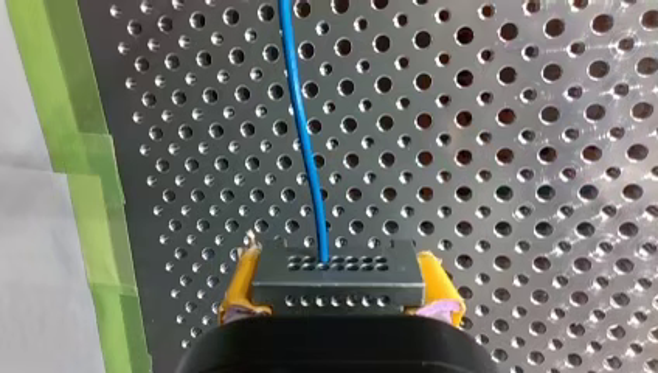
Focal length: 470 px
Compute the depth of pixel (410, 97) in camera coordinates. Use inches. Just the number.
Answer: 9.6
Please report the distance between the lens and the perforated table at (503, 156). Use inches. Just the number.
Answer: 9.7
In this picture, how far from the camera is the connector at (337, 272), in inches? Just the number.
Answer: 4.5
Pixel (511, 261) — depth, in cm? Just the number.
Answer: 25.9
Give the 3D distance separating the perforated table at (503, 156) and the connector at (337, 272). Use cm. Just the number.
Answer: 16.5
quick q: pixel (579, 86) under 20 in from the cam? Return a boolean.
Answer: true
